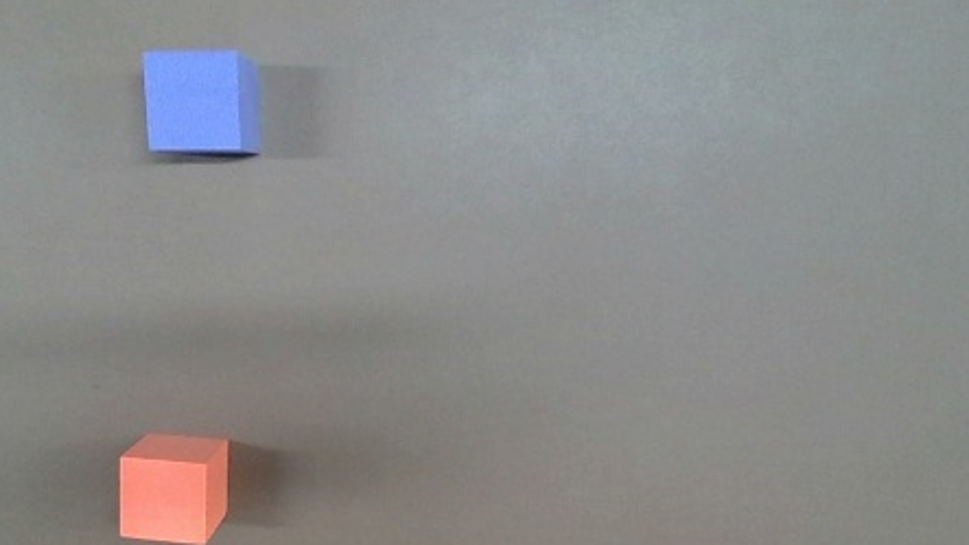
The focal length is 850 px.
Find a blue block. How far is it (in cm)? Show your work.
Position in the image: (202, 93)
Edge pixels: (145, 102), (259, 102)
Size in the image = 259 - 145 = 114 px
Real size ≈ 7.2 cm
Depth = focal length * real size / size in the image = 850 * 7.2 / 114 = 53.7 cm
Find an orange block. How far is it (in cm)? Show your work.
Position in the image: (171, 476)
Edge pixels: (171, 541), (175, 436)
Size in the image = sqrt((175 - 171)^2 + (541 - 436)^2) = 105 px
Real size ≈ 7.6 cm
Depth = focal length * real size / size in the image = 850 * 7.6 / 105 = 61.5 cm
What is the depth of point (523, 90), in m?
0.57
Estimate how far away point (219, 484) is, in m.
0.62
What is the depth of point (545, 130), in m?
0.58
